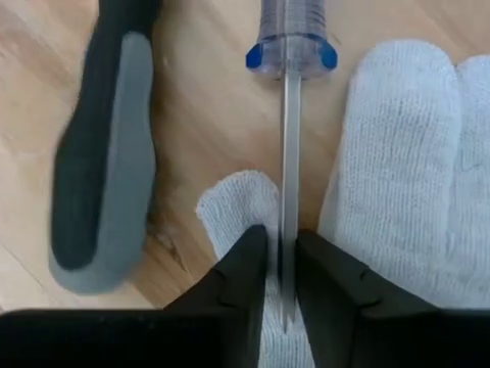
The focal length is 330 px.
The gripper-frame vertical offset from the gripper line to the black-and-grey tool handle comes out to 3.2 cm up.
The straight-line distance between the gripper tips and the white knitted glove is 5.2 cm.
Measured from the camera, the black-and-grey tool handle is 9.0 cm away.
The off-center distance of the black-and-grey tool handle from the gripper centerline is 5.0 cm left.
